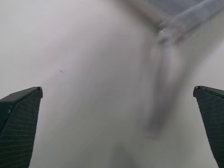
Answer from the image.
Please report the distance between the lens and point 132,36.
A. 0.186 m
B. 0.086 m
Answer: A
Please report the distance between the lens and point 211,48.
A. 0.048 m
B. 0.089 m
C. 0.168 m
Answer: C
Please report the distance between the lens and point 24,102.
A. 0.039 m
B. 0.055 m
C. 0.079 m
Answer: C
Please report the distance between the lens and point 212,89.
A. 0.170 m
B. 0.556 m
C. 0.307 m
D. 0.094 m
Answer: D
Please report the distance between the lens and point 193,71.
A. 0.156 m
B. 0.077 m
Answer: A
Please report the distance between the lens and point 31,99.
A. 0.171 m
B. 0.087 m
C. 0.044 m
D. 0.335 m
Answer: B
